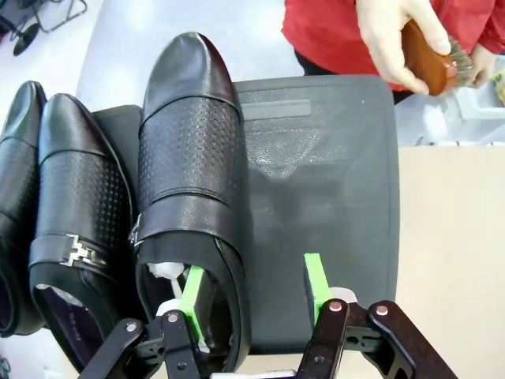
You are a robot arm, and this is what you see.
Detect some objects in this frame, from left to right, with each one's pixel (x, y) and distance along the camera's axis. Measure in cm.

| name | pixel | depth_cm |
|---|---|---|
| black leather shoe | [19, 143] | 21.3 |
| black leather shoe | [81, 267] | 17.6 |
| black leather shoe | [193, 193] | 16.2 |
| dark gray mat | [323, 151] | 23.3 |

